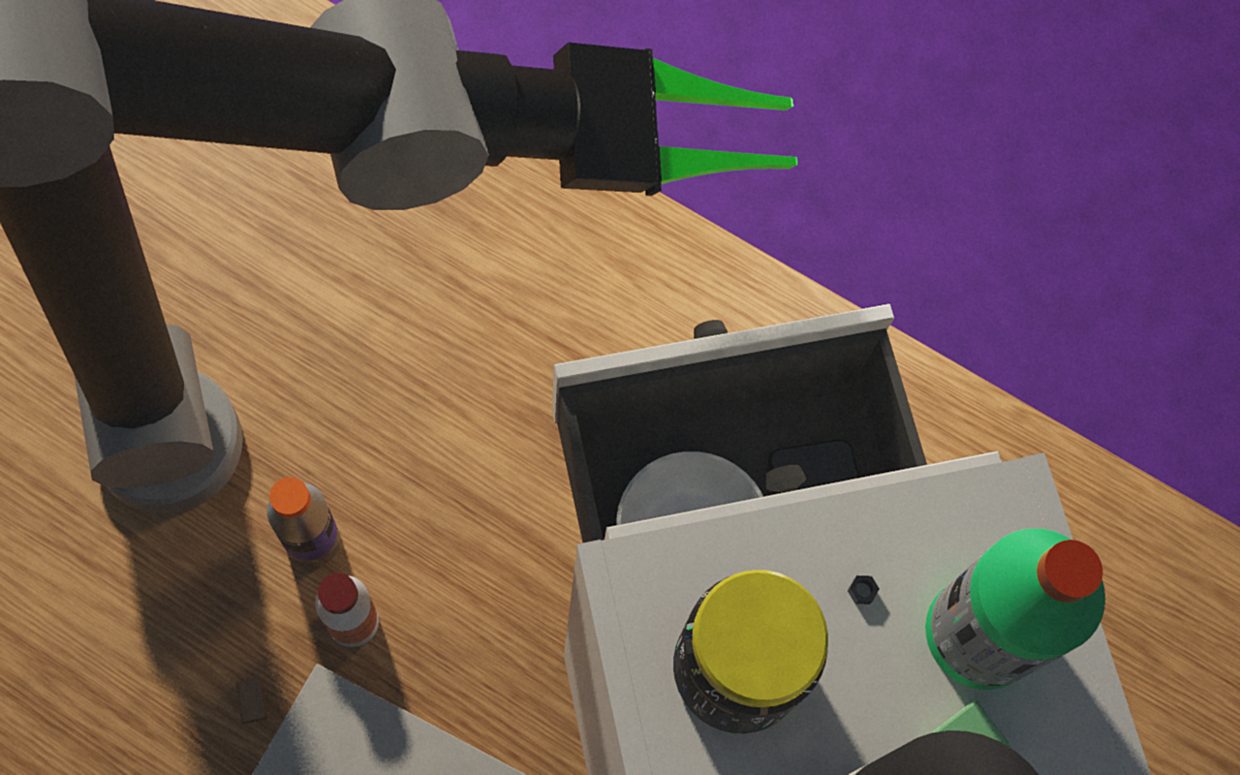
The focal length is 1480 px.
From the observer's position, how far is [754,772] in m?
0.866

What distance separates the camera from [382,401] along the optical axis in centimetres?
132.6

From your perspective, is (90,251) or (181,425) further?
(181,425)

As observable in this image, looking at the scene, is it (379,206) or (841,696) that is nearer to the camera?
(841,696)

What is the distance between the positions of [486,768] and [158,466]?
36.1cm

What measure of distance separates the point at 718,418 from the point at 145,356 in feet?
1.455

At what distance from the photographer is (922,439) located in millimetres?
1343

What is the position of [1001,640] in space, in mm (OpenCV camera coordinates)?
(205, 136, 793)

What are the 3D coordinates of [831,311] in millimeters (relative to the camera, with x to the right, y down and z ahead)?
(199, -71, 1384)

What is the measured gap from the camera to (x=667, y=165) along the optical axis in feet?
3.363

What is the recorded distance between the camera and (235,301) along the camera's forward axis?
1.352m

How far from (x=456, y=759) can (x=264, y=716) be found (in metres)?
0.164

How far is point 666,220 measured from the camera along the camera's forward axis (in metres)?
1.408

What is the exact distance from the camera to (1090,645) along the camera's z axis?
90.4cm

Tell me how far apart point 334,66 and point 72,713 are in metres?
0.638

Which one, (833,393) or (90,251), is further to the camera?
(833,393)

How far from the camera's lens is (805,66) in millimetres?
2317
